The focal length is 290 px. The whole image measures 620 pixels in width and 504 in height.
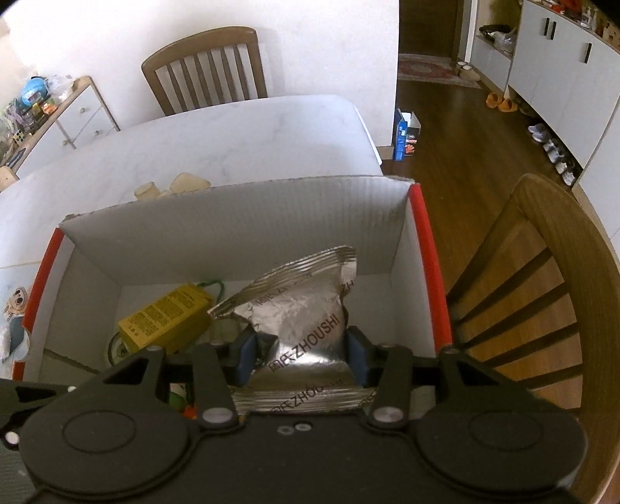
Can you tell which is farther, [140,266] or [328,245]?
[140,266]

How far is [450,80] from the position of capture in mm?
1909

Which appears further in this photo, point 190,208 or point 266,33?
point 266,33

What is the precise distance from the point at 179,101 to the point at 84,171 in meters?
0.743

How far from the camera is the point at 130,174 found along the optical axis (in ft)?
1.228

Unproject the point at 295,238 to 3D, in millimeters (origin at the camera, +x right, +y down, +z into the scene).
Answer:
(-10, -9, 205)

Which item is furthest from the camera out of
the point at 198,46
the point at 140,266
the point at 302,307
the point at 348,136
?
the point at 198,46

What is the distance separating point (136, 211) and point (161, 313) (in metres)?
0.077

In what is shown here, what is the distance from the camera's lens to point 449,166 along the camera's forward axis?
1.377 metres

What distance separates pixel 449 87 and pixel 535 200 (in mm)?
2223

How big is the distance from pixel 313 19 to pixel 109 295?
108.6 centimetres

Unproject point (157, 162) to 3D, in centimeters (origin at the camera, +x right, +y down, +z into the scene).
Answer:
(-22.6, -13.7, 37.6)

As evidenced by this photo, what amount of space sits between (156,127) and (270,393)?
506 mm

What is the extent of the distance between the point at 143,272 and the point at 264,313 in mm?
174

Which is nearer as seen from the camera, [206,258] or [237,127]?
[206,258]

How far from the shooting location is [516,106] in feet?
5.327

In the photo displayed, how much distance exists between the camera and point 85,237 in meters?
0.191

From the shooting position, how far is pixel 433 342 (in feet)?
0.382

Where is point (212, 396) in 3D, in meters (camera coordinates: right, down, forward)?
(-0.024, 0.035, 0.062)

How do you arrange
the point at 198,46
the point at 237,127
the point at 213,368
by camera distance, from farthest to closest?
the point at 198,46
the point at 237,127
the point at 213,368

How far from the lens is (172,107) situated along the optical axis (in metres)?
0.994

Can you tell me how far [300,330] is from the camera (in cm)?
12.7

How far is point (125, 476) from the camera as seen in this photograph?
0.031 meters
